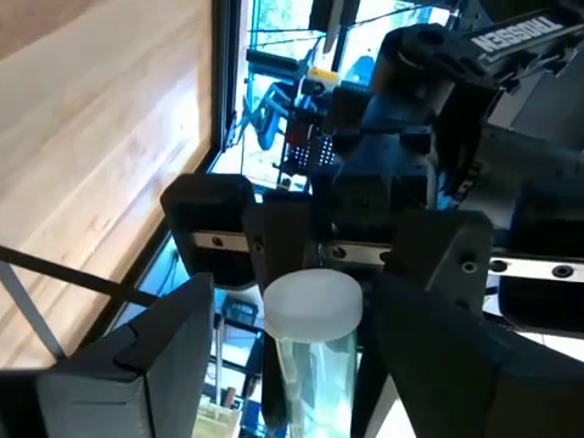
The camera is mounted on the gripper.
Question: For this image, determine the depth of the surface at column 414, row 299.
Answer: 8.8 cm.

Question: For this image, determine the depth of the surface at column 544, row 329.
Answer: 17.9 cm.

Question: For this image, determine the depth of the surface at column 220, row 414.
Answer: 27.6 cm.

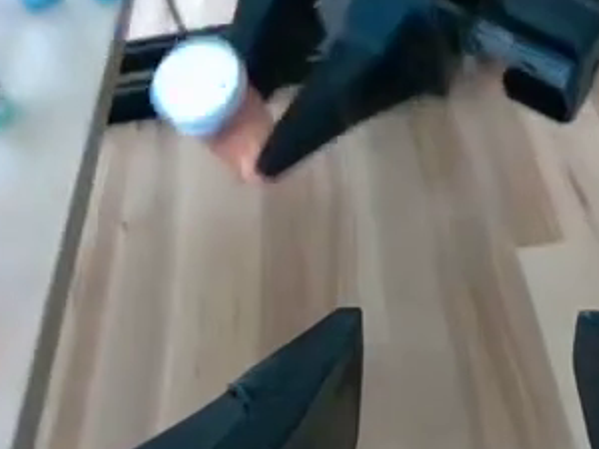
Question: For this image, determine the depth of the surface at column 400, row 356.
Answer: 36.8 cm.

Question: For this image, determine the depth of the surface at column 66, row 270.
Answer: 27.6 cm.

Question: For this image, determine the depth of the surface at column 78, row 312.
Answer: 44.4 cm.

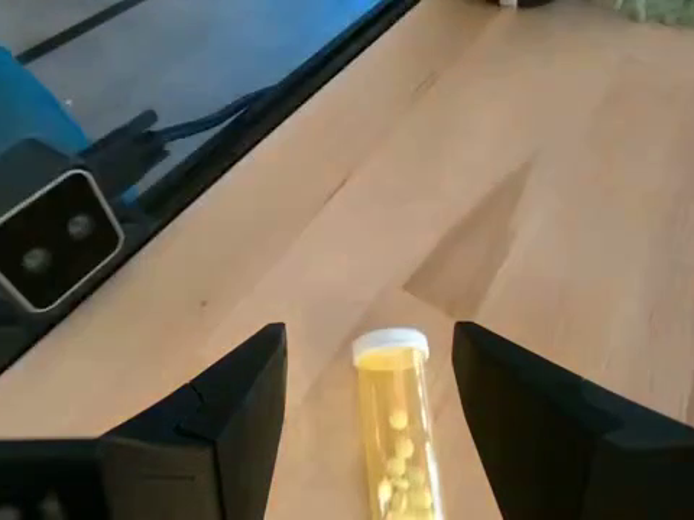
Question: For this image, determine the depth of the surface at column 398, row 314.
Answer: 19.0 cm.

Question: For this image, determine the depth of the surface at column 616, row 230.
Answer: 22.4 cm.

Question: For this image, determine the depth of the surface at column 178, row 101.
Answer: 136.9 cm.

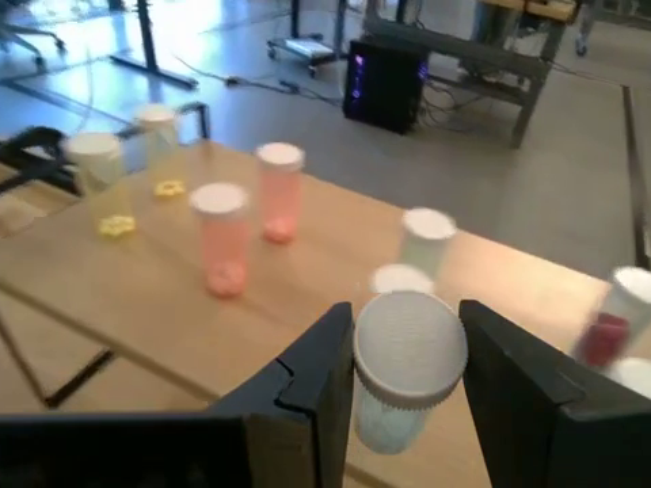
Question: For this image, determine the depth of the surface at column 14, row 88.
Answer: 272.7 cm.

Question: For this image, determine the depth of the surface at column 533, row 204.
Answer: 228.6 cm.

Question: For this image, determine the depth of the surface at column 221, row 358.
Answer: 22.5 cm.

